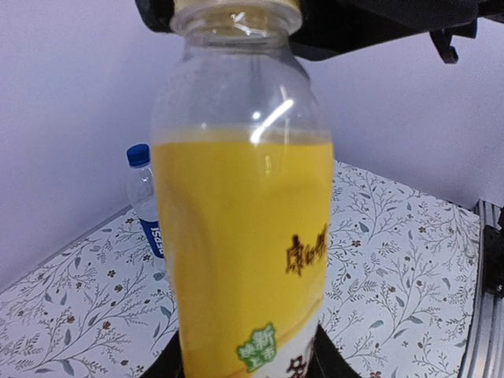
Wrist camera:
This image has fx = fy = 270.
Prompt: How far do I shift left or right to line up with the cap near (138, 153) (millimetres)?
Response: Left by 134 millimeters

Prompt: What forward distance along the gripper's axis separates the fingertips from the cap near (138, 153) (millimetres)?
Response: 228 millimeters

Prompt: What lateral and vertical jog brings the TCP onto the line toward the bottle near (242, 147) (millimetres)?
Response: Left by 1 millimeter and up by 74 millimeters

